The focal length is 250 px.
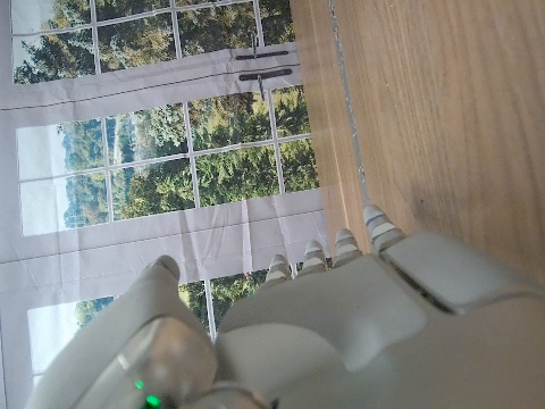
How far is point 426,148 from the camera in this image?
0.186 m

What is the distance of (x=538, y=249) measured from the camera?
0.382 feet

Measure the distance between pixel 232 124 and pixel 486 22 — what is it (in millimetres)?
513

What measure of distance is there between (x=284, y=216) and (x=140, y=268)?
33.9 centimetres

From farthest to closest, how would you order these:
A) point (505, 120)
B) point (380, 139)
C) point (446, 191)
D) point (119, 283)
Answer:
point (119, 283) > point (380, 139) > point (446, 191) > point (505, 120)

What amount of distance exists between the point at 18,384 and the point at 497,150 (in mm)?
848

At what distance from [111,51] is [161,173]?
0.997ft

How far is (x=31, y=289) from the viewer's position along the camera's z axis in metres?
0.540

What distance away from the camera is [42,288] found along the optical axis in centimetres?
54.1

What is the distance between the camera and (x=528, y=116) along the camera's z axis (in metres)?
0.113

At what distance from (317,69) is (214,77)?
26.5cm

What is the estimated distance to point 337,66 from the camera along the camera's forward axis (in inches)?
13.72

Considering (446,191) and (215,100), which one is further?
(215,100)

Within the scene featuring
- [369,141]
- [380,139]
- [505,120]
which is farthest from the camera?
[369,141]

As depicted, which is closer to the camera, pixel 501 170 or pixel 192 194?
pixel 501 170

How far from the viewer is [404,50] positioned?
0.195 meters

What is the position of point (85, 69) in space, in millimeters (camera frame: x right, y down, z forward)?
(-449, -296, 603)

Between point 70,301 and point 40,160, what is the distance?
0.306 m

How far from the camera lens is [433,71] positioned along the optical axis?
16.8 centimetres

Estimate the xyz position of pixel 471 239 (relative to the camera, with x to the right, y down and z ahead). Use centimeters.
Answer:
(12.0, 1.9, 15.5)

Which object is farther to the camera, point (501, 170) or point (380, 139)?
point (380, 139)

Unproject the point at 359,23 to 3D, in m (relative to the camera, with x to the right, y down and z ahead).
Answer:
(0.088, -0.170, 0.265)

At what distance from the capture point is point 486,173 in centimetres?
13.8
